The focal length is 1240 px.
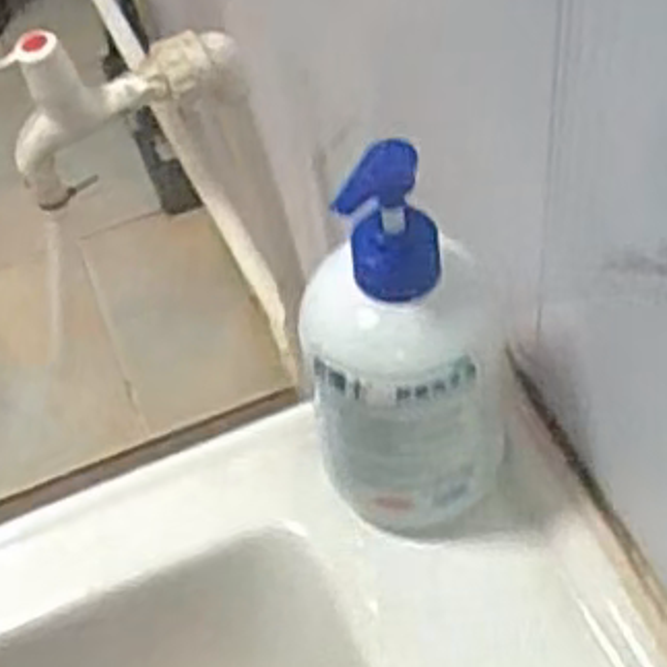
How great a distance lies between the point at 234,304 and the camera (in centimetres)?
129.3

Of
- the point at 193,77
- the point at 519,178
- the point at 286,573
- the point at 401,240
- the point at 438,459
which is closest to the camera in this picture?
the point at 401,240

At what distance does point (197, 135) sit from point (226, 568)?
0.628m

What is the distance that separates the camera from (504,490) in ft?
1.717

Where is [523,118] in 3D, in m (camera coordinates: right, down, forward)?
(0.113, -0.127, 0.725)

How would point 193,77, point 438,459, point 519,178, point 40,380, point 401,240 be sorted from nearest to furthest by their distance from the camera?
1. point 401,240
2. point 438,459
3. point 193,77
4. point 519,178
5. point 40,380

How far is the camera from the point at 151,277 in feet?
4.324

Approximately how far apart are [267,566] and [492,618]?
0.308 ft

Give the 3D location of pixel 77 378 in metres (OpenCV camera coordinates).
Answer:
(-0.258, 0.045, 1.267)

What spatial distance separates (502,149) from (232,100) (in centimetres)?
16.5

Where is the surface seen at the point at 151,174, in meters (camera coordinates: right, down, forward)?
(-0.204, -0.179, 1.391)

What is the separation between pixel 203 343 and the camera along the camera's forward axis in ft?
4.159

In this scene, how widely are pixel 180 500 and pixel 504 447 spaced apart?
142mm

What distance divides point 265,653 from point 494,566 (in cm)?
10.3

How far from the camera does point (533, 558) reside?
1.665 feet

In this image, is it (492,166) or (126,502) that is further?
(492,166)

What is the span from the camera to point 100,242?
1.367 metres

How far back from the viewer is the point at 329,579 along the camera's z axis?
516 millimetres

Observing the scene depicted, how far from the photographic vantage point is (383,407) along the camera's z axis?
44.7 cm

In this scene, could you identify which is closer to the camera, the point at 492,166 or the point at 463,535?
the point at 463,535

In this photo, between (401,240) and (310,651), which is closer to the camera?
(401,240)

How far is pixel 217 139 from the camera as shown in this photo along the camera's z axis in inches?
41.61

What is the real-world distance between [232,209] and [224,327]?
10.45 inches
